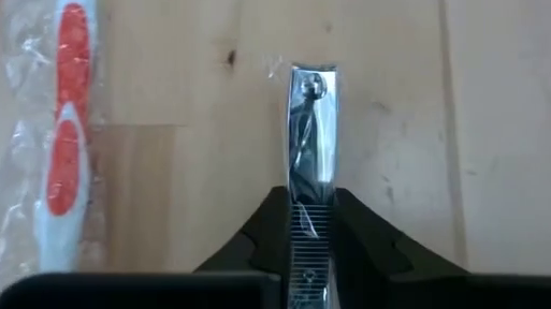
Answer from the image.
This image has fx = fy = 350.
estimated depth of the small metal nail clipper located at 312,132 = 9.8 cm
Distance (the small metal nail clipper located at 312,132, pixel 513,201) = 6.7 cm
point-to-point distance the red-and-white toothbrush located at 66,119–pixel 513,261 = 14.8 cm
